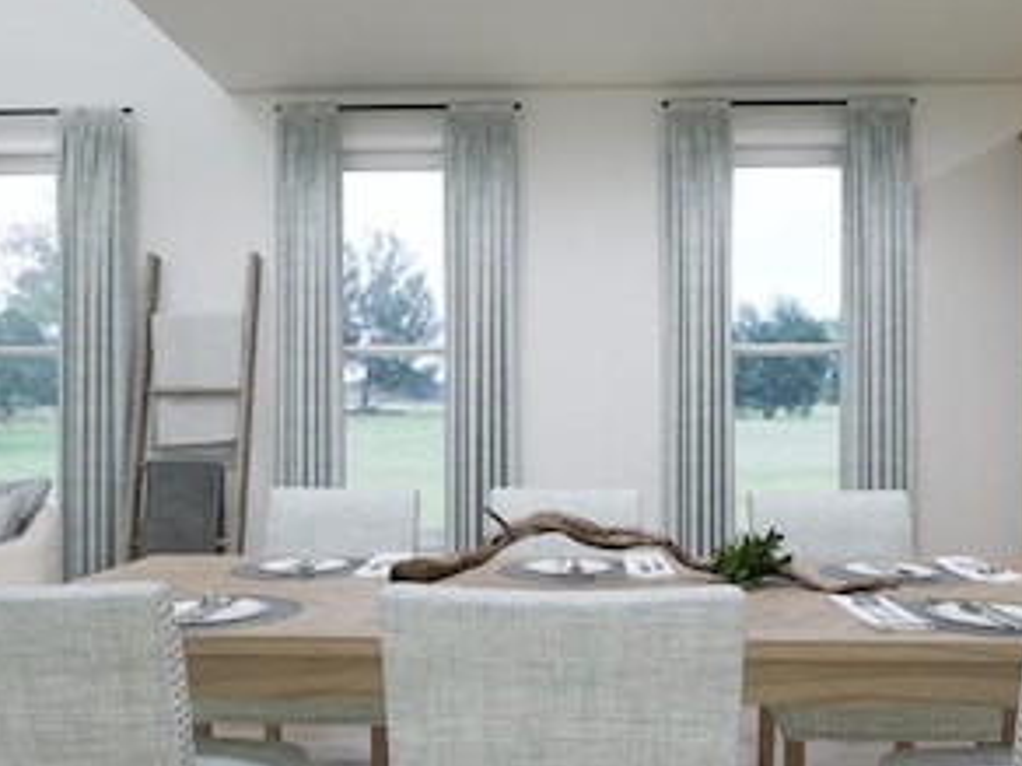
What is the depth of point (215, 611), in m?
1.733
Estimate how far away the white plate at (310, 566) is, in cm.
229.5
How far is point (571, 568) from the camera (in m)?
2.209
